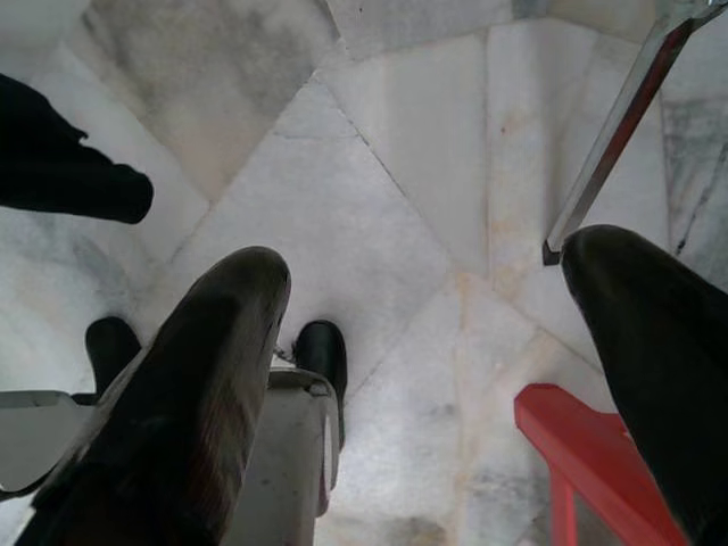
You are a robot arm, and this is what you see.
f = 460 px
How far off is the marble floor @ (386, 183) from whoever took this picture?
(A) 107.6 cm (B) 63.0 cm (C) 36.8 cm
B
Need the farther of point (420, 84) and point (613, 345) from the camera.
(A) point (420, 84) (B) point (613, 345)
A
For this image, determine the depth of point (321, 189).
(A) 7.8 cm (B) 31.4 cm (C) 63.1 cm (D) 15.6 cm
C
Does point (567, 271) appear closer to the camera than point (68, 27) in this picture?
(A) No (B) Yes
B
how far away is the marble floor @ (386, 183) from point (68, 27)
(A) 89.6 cm (B) 48.8 cm (C) 164.7 cm
B
So how far is point (321, 189) from point (613, 345)?
(A) 116.0 cm (B) 28.2 cm (C) 13.9 cm (D) 57.2 cm
D
Depth to point (513, 526), please.
(A) 30.0 cm (B) 64.9 cm
B
